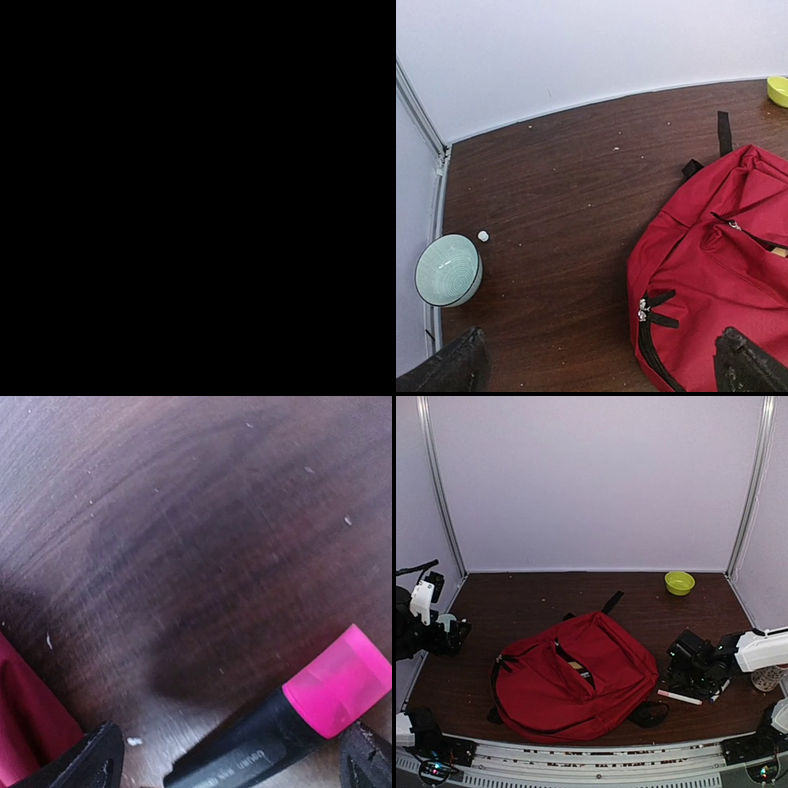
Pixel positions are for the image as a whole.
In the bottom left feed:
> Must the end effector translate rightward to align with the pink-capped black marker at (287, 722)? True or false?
True.
